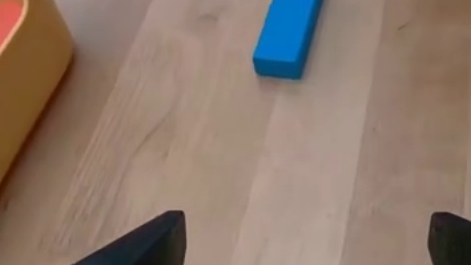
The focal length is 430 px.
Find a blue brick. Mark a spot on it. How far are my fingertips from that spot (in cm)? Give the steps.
Where the fingertips would meet: pixel (308, 238), depth: about 11.0 cm
Blue brick: pixel (284, 44), depth: about 22.0 cm
Forward = object depth - fingertip depth = 22.0 - 11.0 = 11.0 cm
Right of the fingertips: about -0.2 cm
Down from the fingertips: about -8.0 cm
Total distance = sqrt(forward^2 + right^2 + down^2) = sqrt(11.0^2 + (-0.2)^2 + (-8.0)^2) = 13.6 cm
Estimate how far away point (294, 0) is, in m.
0.232
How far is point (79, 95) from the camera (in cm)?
24.5
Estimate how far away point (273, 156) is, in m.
0.210
